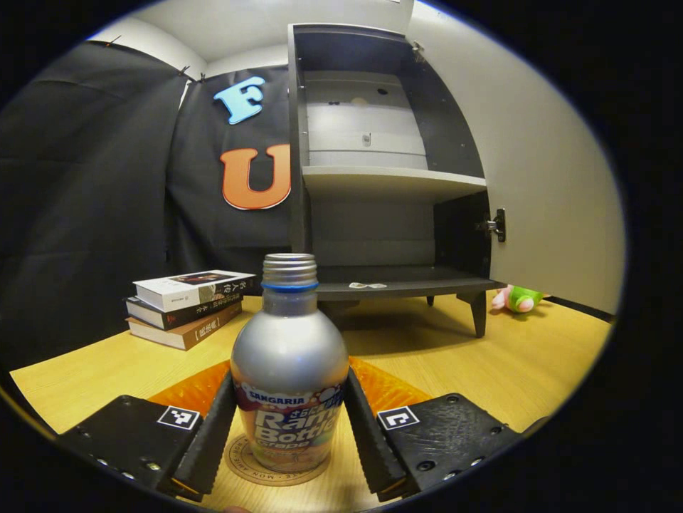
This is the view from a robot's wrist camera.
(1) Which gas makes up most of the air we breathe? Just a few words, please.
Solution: Nitrogen
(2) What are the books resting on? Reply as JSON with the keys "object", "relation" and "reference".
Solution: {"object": "books", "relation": "on", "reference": "table"}
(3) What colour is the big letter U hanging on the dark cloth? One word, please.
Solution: Orange
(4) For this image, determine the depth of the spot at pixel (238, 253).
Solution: roughly 75.1 cm
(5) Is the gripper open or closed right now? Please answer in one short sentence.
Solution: The gripper is partly open, with its jaws on either side of the bottle.
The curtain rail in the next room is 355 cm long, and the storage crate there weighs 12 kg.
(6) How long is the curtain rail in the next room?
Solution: 355 cm
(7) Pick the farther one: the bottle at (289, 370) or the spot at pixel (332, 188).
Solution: the spot at pixel (332, 188)
